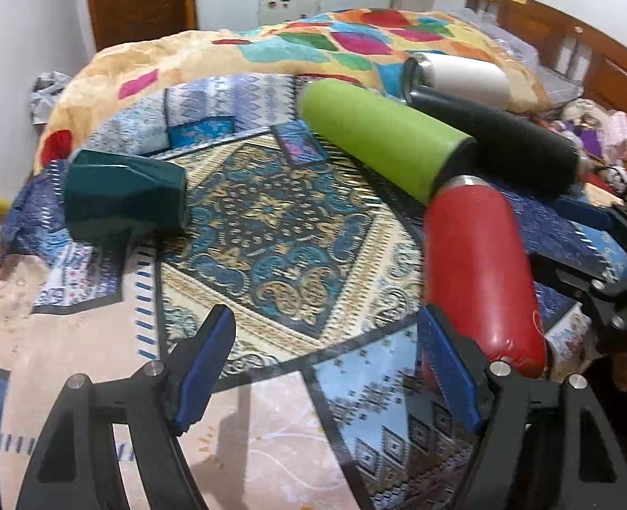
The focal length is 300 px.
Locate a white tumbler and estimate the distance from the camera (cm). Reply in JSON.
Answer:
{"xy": [457, 78], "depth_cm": 26.1}

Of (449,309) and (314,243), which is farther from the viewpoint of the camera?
(314,243)

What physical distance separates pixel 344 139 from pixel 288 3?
1.60 metres

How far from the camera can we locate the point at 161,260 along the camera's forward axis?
191mm

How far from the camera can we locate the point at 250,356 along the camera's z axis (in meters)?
0.15

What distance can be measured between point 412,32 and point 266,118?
28.29 inches

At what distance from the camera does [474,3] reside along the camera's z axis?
100.0cm

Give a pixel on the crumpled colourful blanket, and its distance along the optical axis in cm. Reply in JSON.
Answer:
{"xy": [240, 47], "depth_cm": 47.6}

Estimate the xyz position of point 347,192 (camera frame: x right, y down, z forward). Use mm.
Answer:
(27, -49, 231)

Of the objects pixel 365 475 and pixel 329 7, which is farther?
pixel 329 7

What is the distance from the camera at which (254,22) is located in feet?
4.90

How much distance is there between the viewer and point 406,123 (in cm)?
19.2

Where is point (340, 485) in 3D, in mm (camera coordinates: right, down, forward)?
(11, 110, 109)

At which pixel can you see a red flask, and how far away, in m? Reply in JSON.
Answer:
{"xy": [481, 278], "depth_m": 0.112}

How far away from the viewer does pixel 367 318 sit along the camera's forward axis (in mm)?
164

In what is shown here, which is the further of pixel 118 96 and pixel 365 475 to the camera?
pixel 118 96

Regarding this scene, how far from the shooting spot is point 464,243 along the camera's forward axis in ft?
0.42

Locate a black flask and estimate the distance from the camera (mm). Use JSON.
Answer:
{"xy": [510, 138], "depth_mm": 209}

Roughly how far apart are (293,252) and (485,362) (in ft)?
0.47

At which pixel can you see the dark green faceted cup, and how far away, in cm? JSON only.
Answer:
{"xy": [123, 194], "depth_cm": 15.8}

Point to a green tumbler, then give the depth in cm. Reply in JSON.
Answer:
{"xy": [385, 138], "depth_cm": 20.1}

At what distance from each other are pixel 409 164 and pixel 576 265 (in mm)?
129

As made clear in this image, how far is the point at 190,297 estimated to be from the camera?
0.17 m
